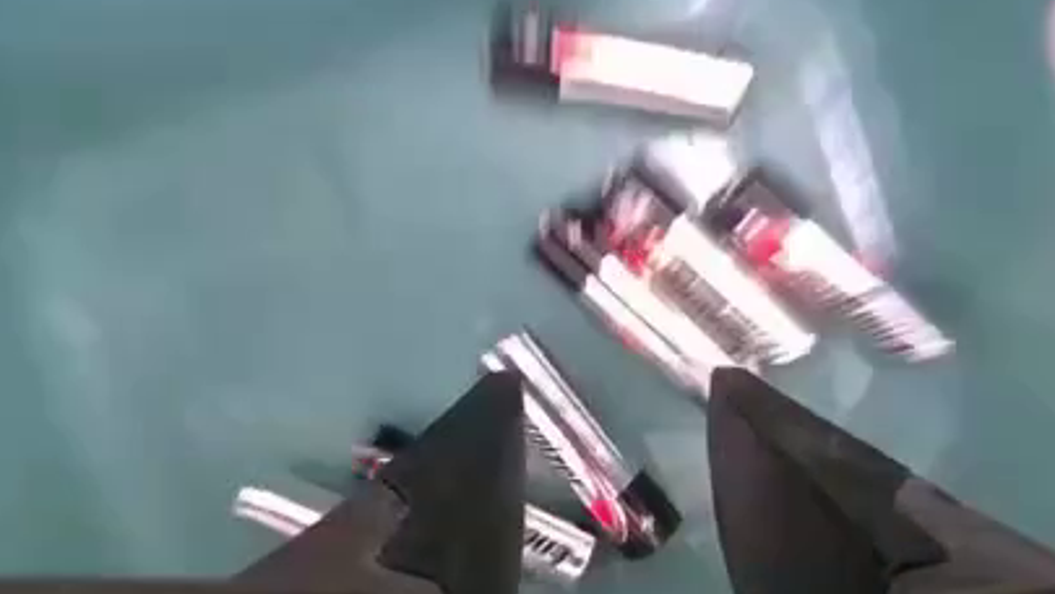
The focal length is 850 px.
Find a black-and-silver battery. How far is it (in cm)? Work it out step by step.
Location: (574, 63)
Edges: (492, 40), (740, 101)
Span in the image = √((740 − 492)² + (101 − 40)²) = 255 px
Physical span ≈ 5.1 cm
Distance from the camera = focal length × physical span ÷ span in the image = 850 × 5.1 ÷ 255 = 17.0 cm
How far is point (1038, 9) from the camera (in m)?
0.17
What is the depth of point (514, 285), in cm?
17.5
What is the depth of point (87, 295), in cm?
18.1
